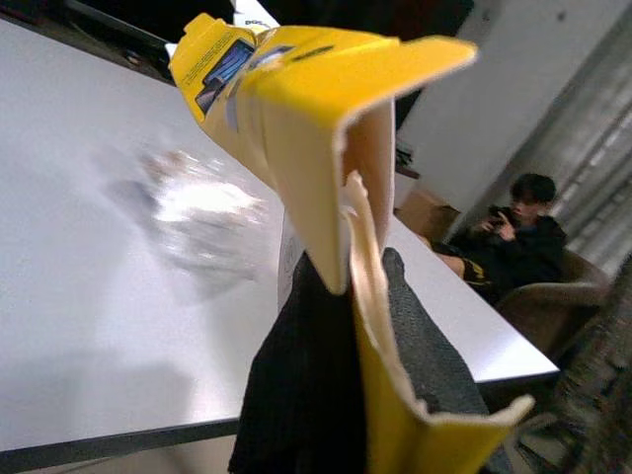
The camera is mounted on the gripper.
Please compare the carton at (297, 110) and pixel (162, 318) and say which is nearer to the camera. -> The carton at (297, 110).
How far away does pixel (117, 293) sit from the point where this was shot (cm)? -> It's 25.2 centimeters away.
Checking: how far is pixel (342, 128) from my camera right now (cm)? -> Roughly 6.3 centimeters.
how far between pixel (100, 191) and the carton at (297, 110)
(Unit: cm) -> ~31.8 centimeters
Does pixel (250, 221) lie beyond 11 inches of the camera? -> yes
